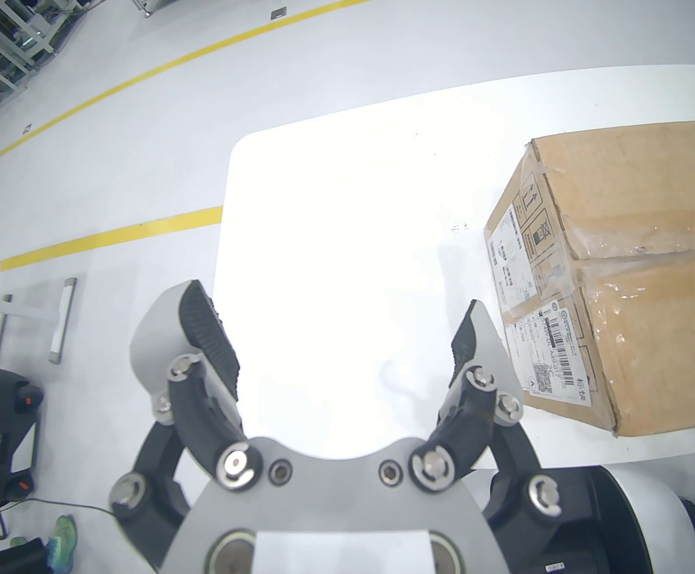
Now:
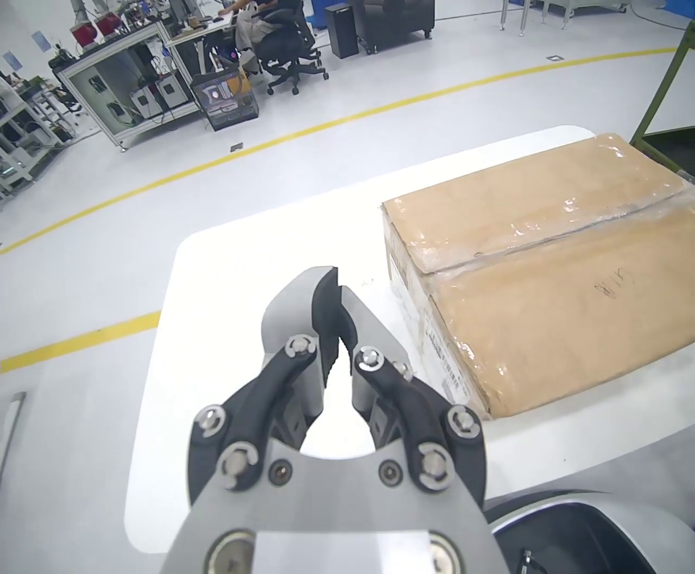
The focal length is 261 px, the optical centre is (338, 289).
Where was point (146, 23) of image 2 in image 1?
out of view
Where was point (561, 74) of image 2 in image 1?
out of view
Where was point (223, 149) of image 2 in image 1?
[263, 14]
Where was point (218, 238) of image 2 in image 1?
[278, 146]
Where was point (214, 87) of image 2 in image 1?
out of view
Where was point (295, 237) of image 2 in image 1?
[372, 157]
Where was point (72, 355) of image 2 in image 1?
[119, 246]
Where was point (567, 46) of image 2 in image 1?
out of view
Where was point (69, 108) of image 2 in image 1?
out of view
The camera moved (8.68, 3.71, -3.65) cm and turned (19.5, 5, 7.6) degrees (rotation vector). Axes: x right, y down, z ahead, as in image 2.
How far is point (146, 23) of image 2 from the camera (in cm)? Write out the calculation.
In image 1: out of view, so can't triangulate
Estimated depth ≈ 216.6 cm
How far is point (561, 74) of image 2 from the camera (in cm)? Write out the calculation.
In image 1: out of view, so can't triangulate
Estimated depth ≈ 190.9 cm
